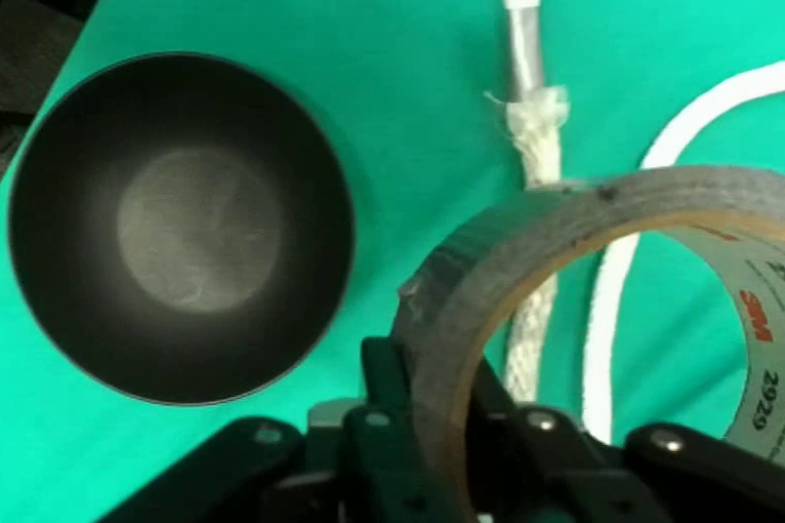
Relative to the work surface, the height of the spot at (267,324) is 2.4 cm.
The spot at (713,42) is 0.0 cm above the work surface.
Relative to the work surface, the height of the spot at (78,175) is 3.3 cm.
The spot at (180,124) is 1.6 cm above the work surface.
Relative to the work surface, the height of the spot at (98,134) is 3.5 cm.
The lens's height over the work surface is 42.4 cm.
